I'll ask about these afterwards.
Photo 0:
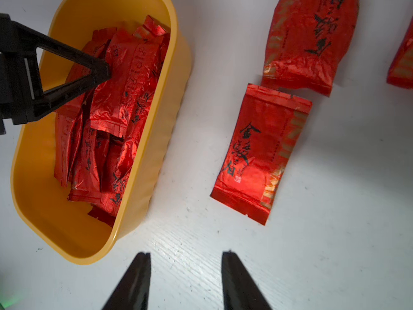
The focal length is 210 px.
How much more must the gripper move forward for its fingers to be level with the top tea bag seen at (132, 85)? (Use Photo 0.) 142 mm
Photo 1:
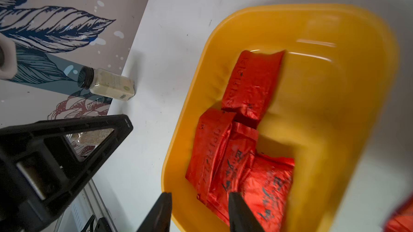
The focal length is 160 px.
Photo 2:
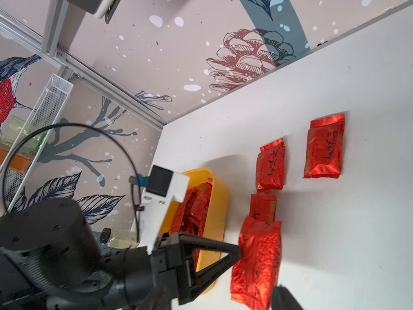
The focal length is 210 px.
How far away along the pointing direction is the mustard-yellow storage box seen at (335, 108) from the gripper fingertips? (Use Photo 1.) 87 mm
